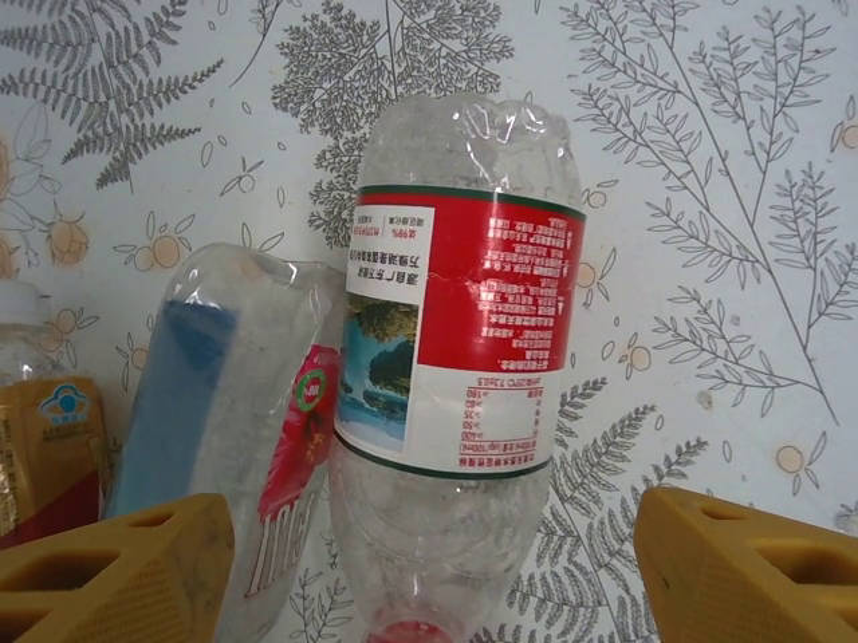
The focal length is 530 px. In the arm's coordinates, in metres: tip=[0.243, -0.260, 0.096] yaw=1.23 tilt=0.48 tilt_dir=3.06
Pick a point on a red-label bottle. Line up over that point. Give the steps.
Red-label bottle: pixel (463, 362)
Spot straight below the gripper: (451, 474)
Offset right in the image ≈ 0.003 m
Offset up in the image ≈ 0.027 m
Image right, in the arm's axes = (cos(yaw), sin(yaw)) = (cos(1.23), sin(1.23)) = (0.334, 0.942)
Image up, in the arm's axes = (-sin(yaw), cos(yaw)) = (-0.942, 0.334)
Move = offset right × image right + offset up × image up = 0.003 × (0.334, 0.942) + 0.027 × (-0.942, 0.334) = (-0.024, 0.012) m
New position = tip + move = (0.243, -0.260) + (-0.024, 0.012) = (0.219, -0.248) m
Distance to move = √((-0.024)² + 0.012²) = 0.027 m
Lined up before the move (within 0.02 m)? 0.027 ≥ 0.02, so no
